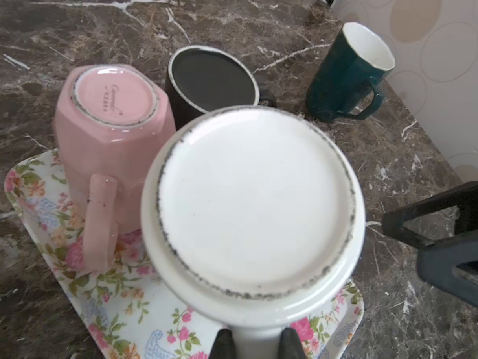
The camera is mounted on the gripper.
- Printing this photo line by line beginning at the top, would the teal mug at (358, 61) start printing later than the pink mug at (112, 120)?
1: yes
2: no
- 2
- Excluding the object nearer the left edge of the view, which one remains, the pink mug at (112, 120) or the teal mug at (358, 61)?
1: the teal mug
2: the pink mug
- 1
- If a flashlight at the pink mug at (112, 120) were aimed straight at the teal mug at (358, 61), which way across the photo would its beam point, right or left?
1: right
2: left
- 1
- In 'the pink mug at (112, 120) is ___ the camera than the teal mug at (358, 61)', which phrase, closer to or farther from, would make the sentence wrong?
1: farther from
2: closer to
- 1
